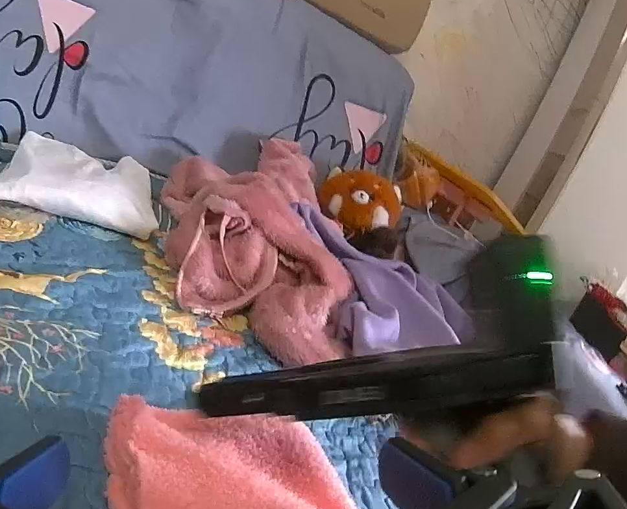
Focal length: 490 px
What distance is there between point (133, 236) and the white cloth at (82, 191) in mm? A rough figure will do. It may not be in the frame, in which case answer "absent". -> Estimated: 85 mm.
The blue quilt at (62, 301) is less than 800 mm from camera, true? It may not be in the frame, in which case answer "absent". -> Yes.
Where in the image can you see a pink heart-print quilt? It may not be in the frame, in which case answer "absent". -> absent
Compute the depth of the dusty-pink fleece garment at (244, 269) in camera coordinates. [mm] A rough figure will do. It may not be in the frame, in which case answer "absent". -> Looks like 542 mm.
